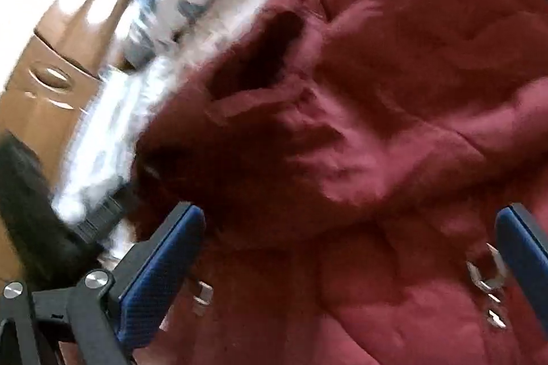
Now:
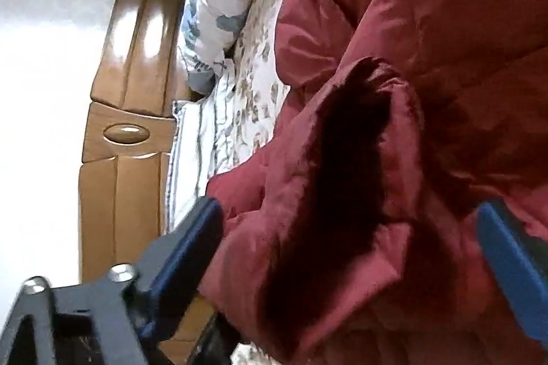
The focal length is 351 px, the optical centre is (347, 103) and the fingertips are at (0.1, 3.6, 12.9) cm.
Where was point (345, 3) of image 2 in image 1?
[327, 6]
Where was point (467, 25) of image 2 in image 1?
[409, 26]
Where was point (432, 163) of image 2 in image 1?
[376, 97]
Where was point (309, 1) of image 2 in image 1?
out of view
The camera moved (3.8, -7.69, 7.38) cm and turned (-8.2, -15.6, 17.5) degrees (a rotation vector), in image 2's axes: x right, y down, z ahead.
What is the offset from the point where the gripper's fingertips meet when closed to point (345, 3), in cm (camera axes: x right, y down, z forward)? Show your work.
Same point in image 1: (327, 6)
Lens distortion: small
Corrected for the turn = (327, 6) rotated by (8.2, 15.6, -17.5) degrees = (385, -55)
Shift in y = -55 − 3 = -58 px
Pixels from centre = -55 − 103 = -158 px
Depth = (focal length × move down − pixels from centre × move ahead) / shift = (351 × (-7.69) − (-158) × 7.38) / (-58) = (-2699.19 − (-1166.04)) / (-58) = -1533.15 / (-58) = 26.4 cm
Right of the camera ≈ -0.2 cm
Down from the camera ≈ -7.8 cm
From the fingertips = (right, down, depth) − fingertips = (-0.2, -7.8, 26.4) − (0.1, 3.6, 12.9) = (-0.3, -11.4, 13.5) cm
Is that point where the fingertips would close? no
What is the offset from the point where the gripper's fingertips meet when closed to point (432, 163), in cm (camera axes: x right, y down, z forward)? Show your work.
Same point in image 1: (376, 97)
Lens distortion: small
Corrected for the turn = (376, 97) rotated by (8.2, 15.6, -17.5) degrees = (465, 20)
Shift in y = 20 − 163 = -143 px
Pixels from centre = 20 − 103 = -83 px
Depth = (focal length × move down − pixels from centre × move ahead) / shift = (351 × (-7.69) − (-83) × 7.38) / (-143) = (-2699.19 − (-612.54)) / (-143) = -2086.65 / (-143) = 14.6 cm
Right of the camera = (x − centre x) × depth / focal length = (432 − 347) × 14.6 / 351 = 3.5 cm
Down from the camera = (y − centre y) × depth / focal length = (163 − 103) × 14.6 / 351 = 2.5 cm
From the fingertips = (right, down, depth) − fingertips = (3.5, 2.5, 14.6) − (0.1, 3.6, 12.9) = (3.4, -1.1, 1.7) cm
Is that point where the fingertips would close? no
